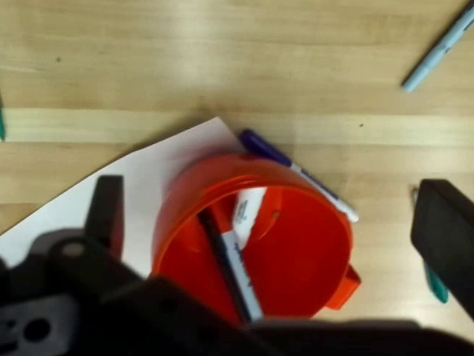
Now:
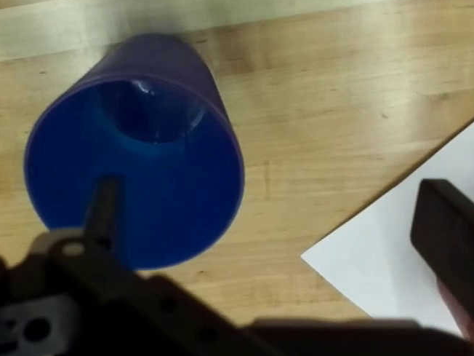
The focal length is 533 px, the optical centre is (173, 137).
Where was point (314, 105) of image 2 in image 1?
out of view
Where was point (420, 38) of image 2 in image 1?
out of view
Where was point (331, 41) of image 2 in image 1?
out of view
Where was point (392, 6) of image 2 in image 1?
out of view
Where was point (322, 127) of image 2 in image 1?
out of view
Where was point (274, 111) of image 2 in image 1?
out of view
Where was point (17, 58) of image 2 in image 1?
out of view
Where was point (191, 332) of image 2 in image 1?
on the gripper
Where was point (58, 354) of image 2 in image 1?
on the gripper
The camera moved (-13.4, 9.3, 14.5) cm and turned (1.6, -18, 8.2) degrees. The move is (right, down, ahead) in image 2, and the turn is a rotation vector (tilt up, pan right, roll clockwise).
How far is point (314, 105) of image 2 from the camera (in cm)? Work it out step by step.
Same point in image 1: out of view, so can't triangulate
Estimated depth ≈ 28.1 cm
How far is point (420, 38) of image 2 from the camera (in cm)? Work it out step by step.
Same point in image 1: out of view, so can't triangulate
Estimated depth ≈ 26.4 cm
